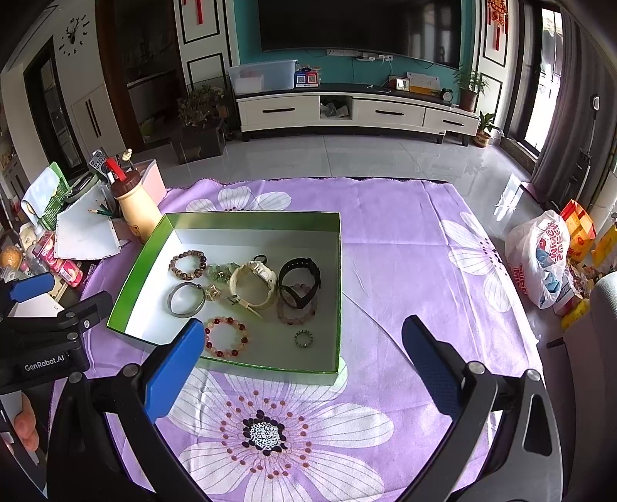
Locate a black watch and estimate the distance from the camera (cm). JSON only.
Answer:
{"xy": [300, 283], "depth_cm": 32.4}

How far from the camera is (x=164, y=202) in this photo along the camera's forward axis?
1.572 feet

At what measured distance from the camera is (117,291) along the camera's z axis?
0.319m

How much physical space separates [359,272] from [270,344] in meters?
0.160

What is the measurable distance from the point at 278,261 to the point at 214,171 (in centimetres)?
136.3

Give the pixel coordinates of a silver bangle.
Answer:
(186,299)

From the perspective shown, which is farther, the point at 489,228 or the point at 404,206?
the point at 489,228

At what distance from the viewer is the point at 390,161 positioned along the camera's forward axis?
1445 millimetres

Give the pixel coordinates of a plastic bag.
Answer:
(540, 255)

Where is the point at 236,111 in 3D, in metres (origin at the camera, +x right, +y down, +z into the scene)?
(-0.543, -1.094, 1.582)

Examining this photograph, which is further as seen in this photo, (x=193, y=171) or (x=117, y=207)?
(x=193, y=171)

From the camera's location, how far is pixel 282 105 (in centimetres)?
147.7

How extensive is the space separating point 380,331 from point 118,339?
1.252ft

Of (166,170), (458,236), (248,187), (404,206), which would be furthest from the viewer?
(166,170)

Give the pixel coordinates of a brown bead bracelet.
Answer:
[188,264]

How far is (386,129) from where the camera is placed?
1661mm

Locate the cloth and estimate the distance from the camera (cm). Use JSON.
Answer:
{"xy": [405, 239], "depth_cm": 37.4}

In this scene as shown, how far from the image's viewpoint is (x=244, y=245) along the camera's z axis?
0.372 meters

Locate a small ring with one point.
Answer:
[304,338]

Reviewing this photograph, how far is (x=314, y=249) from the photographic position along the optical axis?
14.18 inches

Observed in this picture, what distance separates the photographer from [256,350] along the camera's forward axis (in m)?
0.262

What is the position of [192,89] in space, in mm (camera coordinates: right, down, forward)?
(-974, -1391, 1524)

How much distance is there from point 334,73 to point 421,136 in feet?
2.953
